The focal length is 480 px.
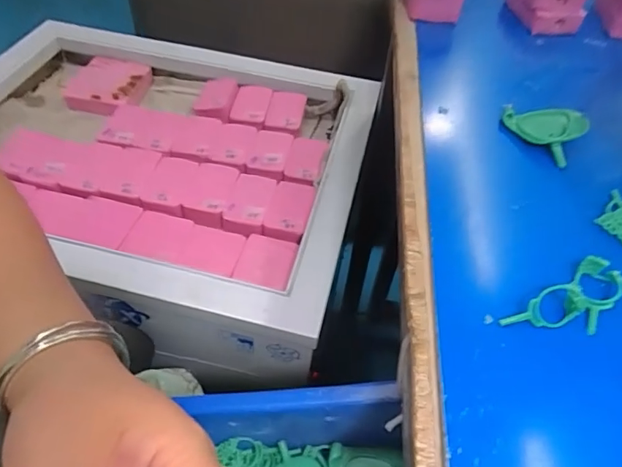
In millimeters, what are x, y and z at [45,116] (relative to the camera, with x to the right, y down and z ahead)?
(-340, -149, 601)

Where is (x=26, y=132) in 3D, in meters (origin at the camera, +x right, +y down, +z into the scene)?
(-0.336, -0.119, 0.553)

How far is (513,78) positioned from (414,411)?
29.6 centimetres

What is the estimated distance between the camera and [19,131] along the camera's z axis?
55.4 cm

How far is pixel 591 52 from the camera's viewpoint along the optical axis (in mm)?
431

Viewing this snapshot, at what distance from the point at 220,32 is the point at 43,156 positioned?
0.48 meters

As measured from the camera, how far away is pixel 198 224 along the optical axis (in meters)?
0.51

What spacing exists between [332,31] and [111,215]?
561 millimetres

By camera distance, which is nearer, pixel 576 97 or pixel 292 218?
pixel 576 97

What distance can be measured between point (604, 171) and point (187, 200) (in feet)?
1.23

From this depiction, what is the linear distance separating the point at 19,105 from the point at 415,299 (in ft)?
1.97

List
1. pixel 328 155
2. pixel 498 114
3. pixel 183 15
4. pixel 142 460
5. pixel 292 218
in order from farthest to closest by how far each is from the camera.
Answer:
pixel 183 15
pixel 328 155
pixel 292 218
pixel 498 114
pixel 142 460

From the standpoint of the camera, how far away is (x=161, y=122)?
587 millimetres

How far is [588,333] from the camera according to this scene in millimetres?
241

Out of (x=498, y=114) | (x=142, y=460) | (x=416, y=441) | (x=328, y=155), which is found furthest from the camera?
(x=328, y=155)

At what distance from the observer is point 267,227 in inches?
19.68

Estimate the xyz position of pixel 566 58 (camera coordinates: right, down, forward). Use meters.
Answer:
(0.221, -0.152, 0.419)

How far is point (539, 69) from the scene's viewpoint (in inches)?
16.05

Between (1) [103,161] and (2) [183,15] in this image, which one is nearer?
(1) [103,161]

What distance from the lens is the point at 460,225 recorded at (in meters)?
0.28

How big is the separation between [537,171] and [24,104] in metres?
0.63

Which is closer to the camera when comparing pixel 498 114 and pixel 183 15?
pixel 498 114

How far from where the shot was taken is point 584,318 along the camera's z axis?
242 mm
